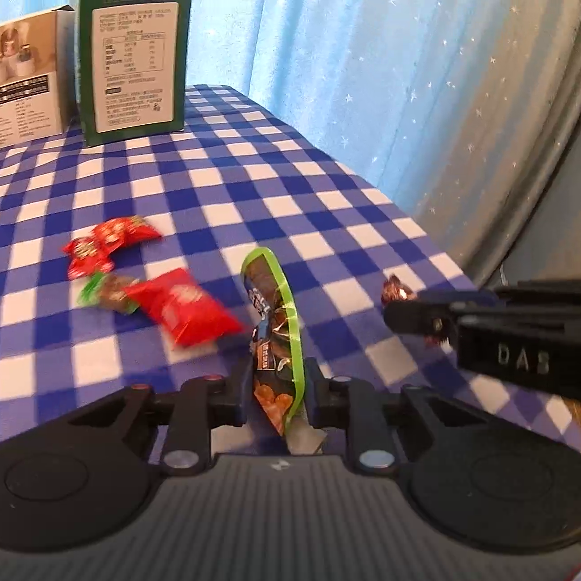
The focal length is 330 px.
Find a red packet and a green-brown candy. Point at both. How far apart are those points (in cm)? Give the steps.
Red packet: pixel (181, 308), depth: about 16.4 cm
Green-brown candy: pixel (109, 293), depth: about 17.9 cm
Difference across the image: about 5.1 cm
Depth difference = 17.9 - 16.4 = 1.5 cm
Total distance = sqrt(difference across the image^2 + depth difference^2) = sqrt(5.1^2 + 1.5^2) = 5.3 cm
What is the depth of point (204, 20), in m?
0.471
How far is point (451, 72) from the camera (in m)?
0.645
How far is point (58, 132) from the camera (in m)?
0.344
